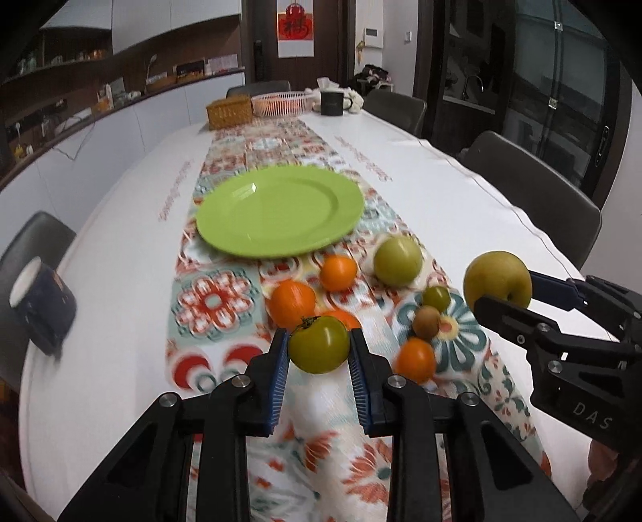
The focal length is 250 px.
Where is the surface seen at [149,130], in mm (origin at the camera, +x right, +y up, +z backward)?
(-1287, 1092, -1322)

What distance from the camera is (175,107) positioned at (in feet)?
4.247

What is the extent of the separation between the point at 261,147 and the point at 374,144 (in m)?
0.271

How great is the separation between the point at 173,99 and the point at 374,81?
1585 mm

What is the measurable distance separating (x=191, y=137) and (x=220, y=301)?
29.85 inches

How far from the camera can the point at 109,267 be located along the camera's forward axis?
256 mm

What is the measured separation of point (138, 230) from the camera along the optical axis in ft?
1.013

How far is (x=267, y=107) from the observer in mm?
755

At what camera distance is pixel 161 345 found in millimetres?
186

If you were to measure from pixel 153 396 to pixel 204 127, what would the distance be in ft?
3.140

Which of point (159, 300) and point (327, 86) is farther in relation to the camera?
point (327, 86)

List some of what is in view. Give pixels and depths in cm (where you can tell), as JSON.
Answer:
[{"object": "red paper good-luck calendar", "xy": [295, 28]}, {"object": "green tomato", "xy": [318, 345], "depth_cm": 10.4}, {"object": "floral patterned fabric runner", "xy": [249, 152], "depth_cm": 49.4}, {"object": "long white-clothed worktop", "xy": [421, 192], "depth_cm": 36.5}, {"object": "black ceramic mug", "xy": [332, 102], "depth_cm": 72.5}, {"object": "woven wicker basket", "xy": [229, 112], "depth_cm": 67.7}]

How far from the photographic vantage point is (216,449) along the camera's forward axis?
4.7 centimetres

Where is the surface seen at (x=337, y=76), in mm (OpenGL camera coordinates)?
(186, 1881, -1813)

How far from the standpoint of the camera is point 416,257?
213mm

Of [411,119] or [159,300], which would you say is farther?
[411,119]

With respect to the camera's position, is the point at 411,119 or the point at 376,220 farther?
the point at 411,119

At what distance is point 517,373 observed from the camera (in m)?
0.159
